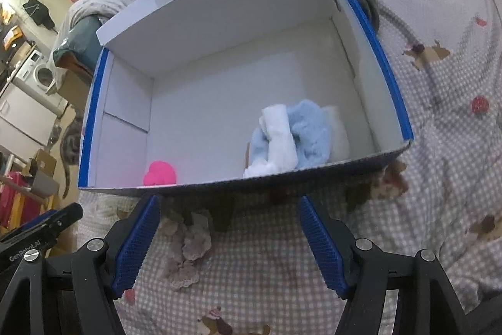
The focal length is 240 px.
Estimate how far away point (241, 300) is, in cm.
18.6
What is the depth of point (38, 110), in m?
2.10
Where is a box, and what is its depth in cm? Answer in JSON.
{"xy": [262, 24], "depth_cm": 31.0}
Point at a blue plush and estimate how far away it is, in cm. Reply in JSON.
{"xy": [311, 130], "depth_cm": 21.3}
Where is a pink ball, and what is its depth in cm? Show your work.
Position in the image: (161, 174)
Endpoints: (146, 173), (175, 172)
Size in pixels = √((175 - 146)² + (173 - 172)²) = 29 px
Actual size ≈ 4.1 cm
Distance from the camera = focal length × actual size / size in pixels = 240 × 4.1 / 29 = 33.9 cm
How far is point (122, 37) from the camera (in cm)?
31.0
